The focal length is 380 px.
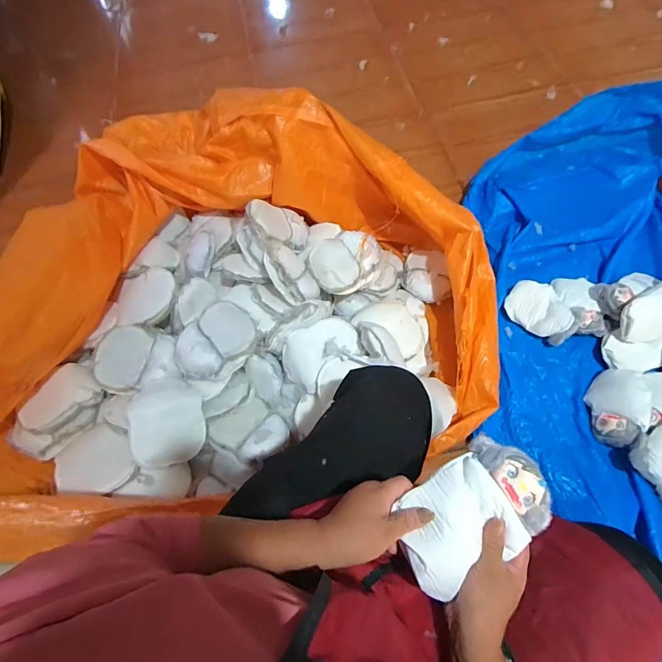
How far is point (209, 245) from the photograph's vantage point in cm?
98.7

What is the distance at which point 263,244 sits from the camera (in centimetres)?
91.3

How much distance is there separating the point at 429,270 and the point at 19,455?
1055mm

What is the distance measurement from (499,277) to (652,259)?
424 millimetres

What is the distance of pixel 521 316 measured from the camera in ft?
3.243

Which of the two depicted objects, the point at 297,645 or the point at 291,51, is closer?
the point at 297,645

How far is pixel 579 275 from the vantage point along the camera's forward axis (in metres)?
1.036

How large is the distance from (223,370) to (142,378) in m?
0.166

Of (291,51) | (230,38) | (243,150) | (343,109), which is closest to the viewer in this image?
(243,150)

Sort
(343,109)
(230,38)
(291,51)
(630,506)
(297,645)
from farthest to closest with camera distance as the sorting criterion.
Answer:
1. (230,38)
2. (291,51)
3. (343,109)
4. (630,506)
5. (297,645)

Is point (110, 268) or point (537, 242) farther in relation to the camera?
point (537, 242)

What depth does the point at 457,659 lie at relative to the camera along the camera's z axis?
384mm

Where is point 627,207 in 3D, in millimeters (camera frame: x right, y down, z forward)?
(839, -349, 1074)

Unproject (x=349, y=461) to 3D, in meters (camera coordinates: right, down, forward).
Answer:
(0.026, 0.181, 0.524)

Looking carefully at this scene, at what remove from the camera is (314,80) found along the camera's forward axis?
4.862ft

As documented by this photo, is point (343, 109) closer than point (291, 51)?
Yes

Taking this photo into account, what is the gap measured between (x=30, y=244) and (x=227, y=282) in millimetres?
421

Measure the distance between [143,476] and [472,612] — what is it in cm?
63.3

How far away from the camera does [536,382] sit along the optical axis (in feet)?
3.101

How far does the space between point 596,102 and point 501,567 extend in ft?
4.455

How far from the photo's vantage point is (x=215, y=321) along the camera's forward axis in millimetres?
815

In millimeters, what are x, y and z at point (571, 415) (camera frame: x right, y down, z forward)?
(576, 201, 907)

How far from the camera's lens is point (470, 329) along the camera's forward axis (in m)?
0.815
